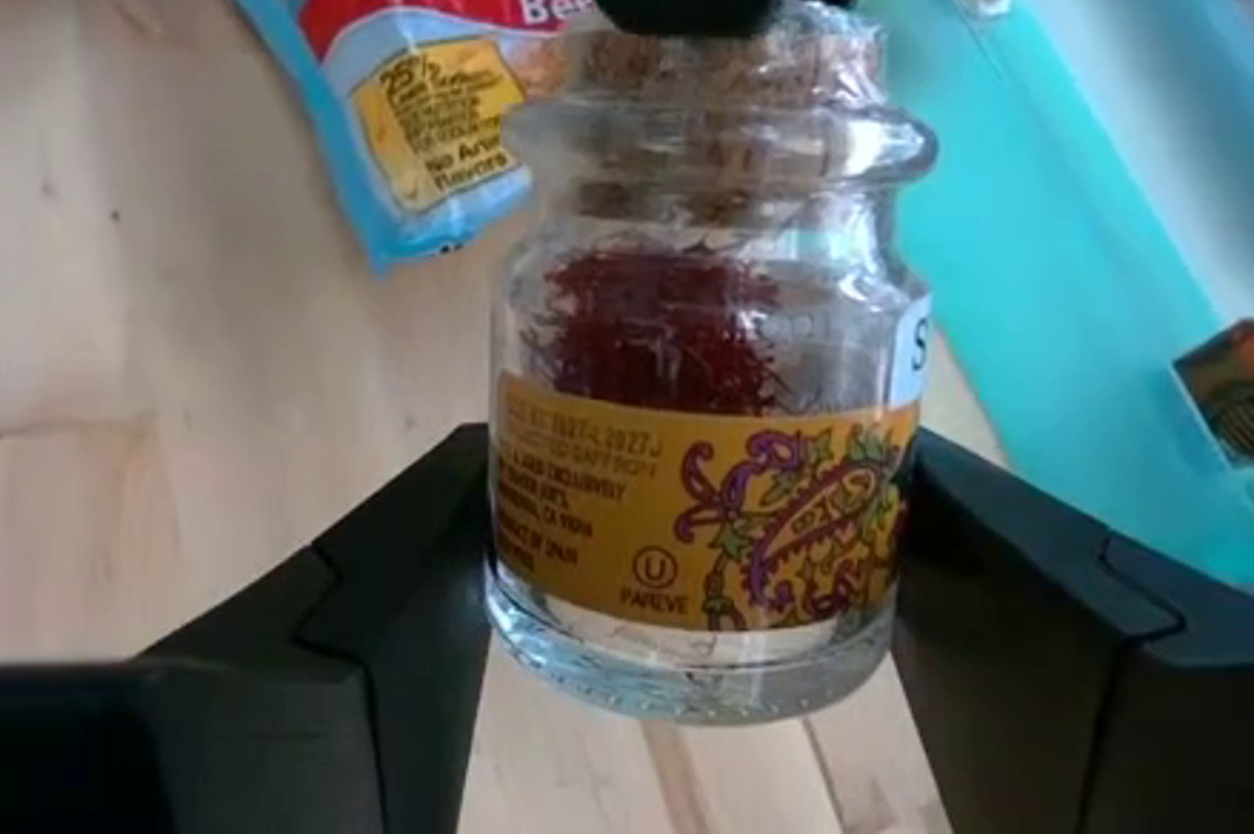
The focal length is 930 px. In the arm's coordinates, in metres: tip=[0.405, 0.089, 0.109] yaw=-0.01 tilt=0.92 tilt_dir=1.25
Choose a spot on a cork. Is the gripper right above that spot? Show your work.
Cork: at (701, 67)
Going straight down, the gripper lands at: (698, 470)
Gap right in the picture: about -0.021 m
Gap up in the picture: about 0.017 m
Picture right, in the arm's axes = (cos(yaw), sin(yaw)) = (cos(-0.01), sin(-0.01)) = (1.000, -0.010)
Picture up, in the arm's axes = (-sin(yaw), cos(yaw)) = (0.010, 1.000)
Move = gap right * picture right + gap up * picture up = -0.021 * (1.000, -0.010) + 0.017 * (0.010, 1.000) = (-0.021, 0.017) m
Goal = tip + move = (0.405, 0.089) + (-0.021, 0.017) = (0.384, 0.106) m
Length of the move = sqrt((-0.021)^2 + 0.017^2) = 0.027 m
Lined up (within 0.02 m)? 0.027 >= 0.02, so no
